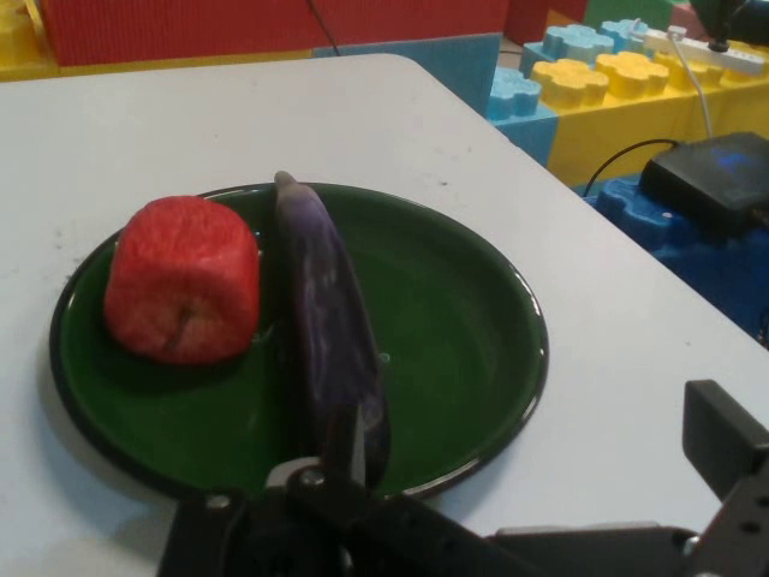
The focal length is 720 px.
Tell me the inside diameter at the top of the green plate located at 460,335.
0.21 m
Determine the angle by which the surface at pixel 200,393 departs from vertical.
90°
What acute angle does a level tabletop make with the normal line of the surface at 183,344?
8°
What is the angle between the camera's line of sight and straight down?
52°
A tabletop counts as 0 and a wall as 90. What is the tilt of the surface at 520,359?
48°
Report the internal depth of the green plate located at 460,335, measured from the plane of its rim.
0.03 m
